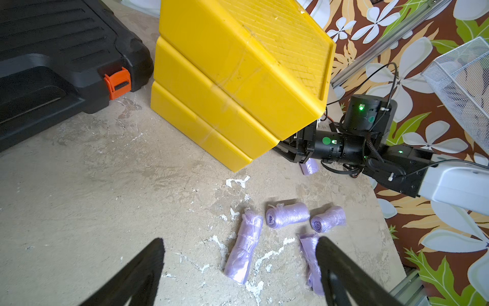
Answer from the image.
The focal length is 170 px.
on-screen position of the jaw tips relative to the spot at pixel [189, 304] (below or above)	above
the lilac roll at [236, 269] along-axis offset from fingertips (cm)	10.1
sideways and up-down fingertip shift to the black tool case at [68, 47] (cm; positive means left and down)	22.7, -10.0
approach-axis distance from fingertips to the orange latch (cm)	21.5
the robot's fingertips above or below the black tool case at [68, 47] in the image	below
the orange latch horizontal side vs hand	left
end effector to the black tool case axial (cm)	19.4
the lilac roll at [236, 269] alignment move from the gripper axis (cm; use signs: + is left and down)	0.9, 19.2
